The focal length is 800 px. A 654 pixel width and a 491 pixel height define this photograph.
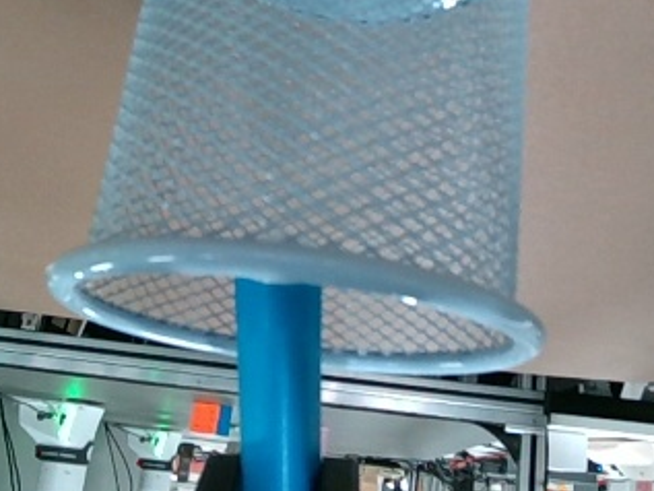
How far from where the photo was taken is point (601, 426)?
4.337ft

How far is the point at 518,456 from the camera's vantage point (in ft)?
4.398

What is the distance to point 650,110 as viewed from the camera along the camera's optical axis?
0.243 m

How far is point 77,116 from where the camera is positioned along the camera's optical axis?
298 mm

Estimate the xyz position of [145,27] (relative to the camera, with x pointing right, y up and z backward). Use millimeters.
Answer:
(-32, 39, -140)

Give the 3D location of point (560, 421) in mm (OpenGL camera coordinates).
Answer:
(384, -289, -1315)

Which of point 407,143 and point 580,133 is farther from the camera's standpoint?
point 580,133

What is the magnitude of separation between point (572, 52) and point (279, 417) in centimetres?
13.9

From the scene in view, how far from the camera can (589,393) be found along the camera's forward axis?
4.409 ft

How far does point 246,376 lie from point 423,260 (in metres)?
0.040

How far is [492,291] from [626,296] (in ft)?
1.196

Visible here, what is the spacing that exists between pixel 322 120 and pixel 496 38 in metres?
0.039

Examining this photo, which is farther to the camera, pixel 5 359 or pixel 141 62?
pixel 5 359

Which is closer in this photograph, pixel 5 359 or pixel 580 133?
pixel 580 133

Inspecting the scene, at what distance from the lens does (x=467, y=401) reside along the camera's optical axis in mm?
1309

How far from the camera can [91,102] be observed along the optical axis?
28.5 centimetres

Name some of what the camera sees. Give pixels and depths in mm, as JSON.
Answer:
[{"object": "blue cup", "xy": [331, 58], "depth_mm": 120}]

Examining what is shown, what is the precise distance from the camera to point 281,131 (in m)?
0.116
